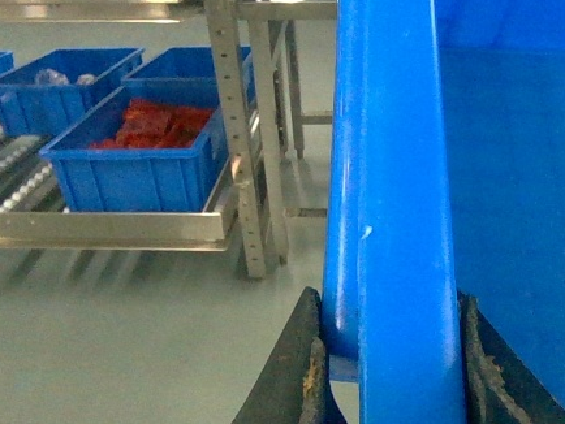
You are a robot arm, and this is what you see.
(1) farther from camera: the spot at pixel (189, 135) or the spot at pixel (261, 53)?
Solution: spot at pixel (189, 135)
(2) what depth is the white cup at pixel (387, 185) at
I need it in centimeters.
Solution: not in this picture
(3) Where in the image do you see a blue box, and how far from the camera (in centimeters)?
Solution: (138, 176), 116.5 centimeters
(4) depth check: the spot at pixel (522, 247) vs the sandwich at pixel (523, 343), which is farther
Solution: not visible
